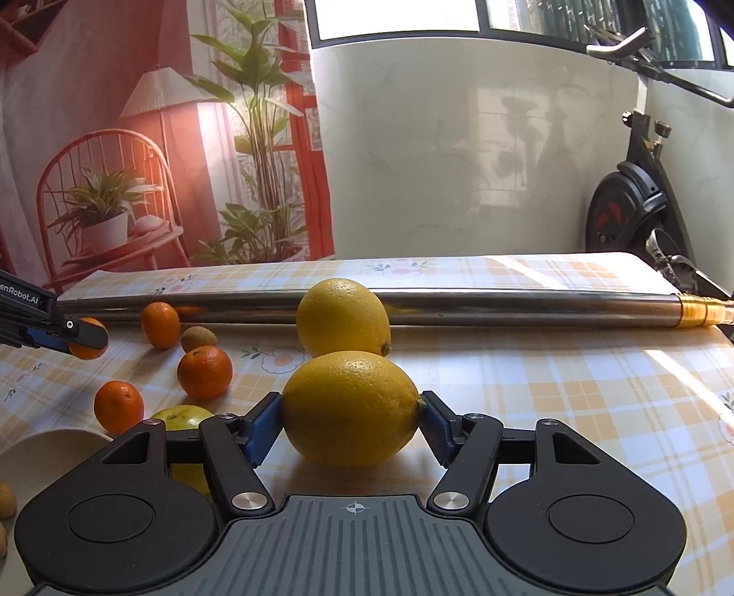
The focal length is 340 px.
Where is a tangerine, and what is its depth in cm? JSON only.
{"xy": [205, 369], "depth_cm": 19.9}
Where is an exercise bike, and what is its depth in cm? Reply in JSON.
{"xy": [633, 214], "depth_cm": 71.0}
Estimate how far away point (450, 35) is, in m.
0.922
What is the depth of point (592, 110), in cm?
88.1
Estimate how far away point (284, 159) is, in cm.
96.7
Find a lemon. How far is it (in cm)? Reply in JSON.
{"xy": [350, 406], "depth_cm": 11.8}
